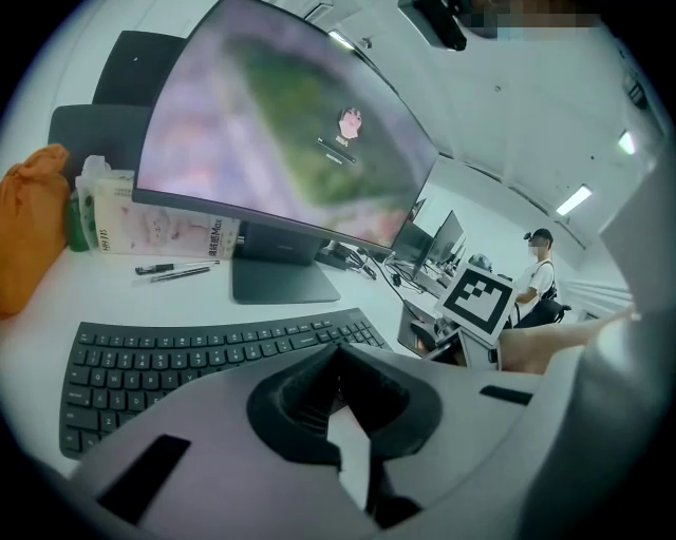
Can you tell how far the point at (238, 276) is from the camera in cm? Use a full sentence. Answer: The point at (238, 276) sits 25.8cm from the camera.
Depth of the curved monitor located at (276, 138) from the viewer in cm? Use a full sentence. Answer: The distance between the lens and the curved monitor located at (276, 138) is 17.3cm.
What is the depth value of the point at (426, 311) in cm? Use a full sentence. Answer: The depth of the point at (426, 311) is 51.0cm.
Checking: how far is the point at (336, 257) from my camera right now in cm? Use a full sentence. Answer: The distance from the camera to the point at (336, 257) comes out to 49.8cm.
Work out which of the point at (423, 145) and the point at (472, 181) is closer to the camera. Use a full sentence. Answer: Of the point at (423, 145) and the point at (472, 181), the camera is closer to the point at (423, 145).
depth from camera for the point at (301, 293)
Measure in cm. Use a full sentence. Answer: The depth of the point at (301, 293) is 30.0cm.
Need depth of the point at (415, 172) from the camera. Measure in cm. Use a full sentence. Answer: From where the picture was taken, the point at (415, 172) is about 33.0cm away.
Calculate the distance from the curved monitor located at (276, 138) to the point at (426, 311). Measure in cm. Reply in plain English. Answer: Straight-line distance, the curved monitor located at (276, 138) to the point at (426, 311): 61.8cm.
